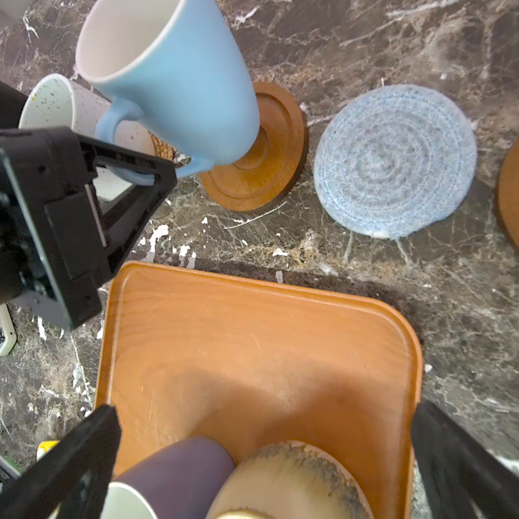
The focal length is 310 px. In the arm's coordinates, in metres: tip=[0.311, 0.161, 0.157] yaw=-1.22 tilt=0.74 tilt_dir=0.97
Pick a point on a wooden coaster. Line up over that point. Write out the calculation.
Wooden coaster: pixel (269, 162)
Where the gripper would land: (357, 346)
Offset right in the picture: about -0.070 m
Offset up in the picture: about 0.138 m
Picture right, in the arm's axes = (cos(yaw), sin(yaw)) = (cos(-1.22), sin(-1.22)) = (0.344, -0.939)
Picture up, in the arm's axes = (-sin(yaw), cos(yaw)) = (0.939, 0.344)
Move = offset right * picture right + offset up * picture up = -0.070 * (0.344, -0.939) + 0.138 * (0.939, 0.344) = (0.106, 0.113) m
Target = tip + move = (0.311, 0.161) + (0.106, 0.113) = (0.417, 0.274) m
Distance to move = sqrt(0.106^2 + 0.113^2) = 0.155 m
Lined up before moving (within 0.02 m)? 0.155 >= 0.02, so no
